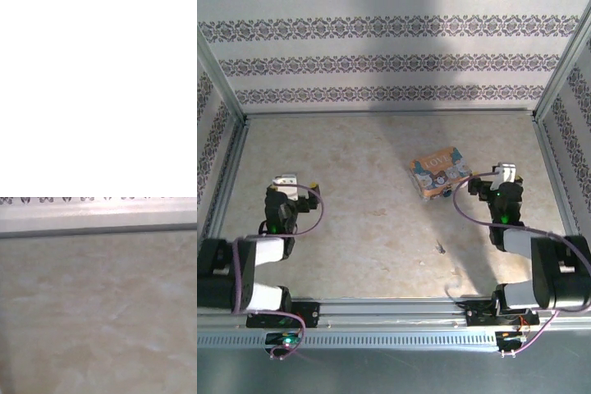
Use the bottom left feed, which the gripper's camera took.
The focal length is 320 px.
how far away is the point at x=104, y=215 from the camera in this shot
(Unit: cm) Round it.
That's 49 centimetres.
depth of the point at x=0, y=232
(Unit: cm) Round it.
Around 49 centimetres.
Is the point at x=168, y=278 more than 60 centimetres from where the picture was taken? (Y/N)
N.
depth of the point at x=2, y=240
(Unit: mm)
457 millimetres.
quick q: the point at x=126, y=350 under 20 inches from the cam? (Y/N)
Y.
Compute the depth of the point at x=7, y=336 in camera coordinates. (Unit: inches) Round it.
12 inches, roughly.
